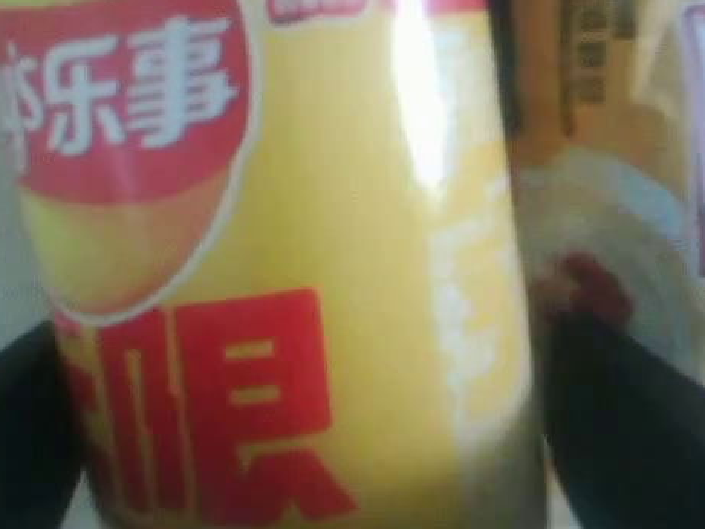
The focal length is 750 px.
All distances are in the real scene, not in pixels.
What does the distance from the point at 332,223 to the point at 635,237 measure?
5.3 centimetres

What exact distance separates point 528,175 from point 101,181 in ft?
0.196

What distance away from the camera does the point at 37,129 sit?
73 millimetres

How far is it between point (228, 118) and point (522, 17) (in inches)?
1.90

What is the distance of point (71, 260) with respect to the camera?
75mm

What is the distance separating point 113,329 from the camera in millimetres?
74

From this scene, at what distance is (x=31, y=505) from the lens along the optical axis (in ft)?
0.290

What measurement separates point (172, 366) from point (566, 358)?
2.26 inches

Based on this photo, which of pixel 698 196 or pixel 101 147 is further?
pixel 698 196

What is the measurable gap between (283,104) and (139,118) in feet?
0.044

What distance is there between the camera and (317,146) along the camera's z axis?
0.069 meters

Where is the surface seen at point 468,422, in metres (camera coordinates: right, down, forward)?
(0.012, 0.016, 0.080)

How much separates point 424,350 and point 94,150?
3.8cm

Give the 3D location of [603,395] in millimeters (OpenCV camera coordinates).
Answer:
(31, 16, 96)

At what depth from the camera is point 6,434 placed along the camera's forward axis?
0.275 ft

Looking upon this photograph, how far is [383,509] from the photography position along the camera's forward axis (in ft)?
0.252

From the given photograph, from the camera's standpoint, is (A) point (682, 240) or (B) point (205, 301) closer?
(B) point (205, 301)

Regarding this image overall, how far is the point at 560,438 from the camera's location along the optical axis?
0.103 meters

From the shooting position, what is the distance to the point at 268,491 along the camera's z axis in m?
0.073

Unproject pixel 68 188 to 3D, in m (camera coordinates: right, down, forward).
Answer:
(-0.028, -0.007, 0.073)

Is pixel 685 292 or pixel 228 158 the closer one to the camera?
pixel 228 158
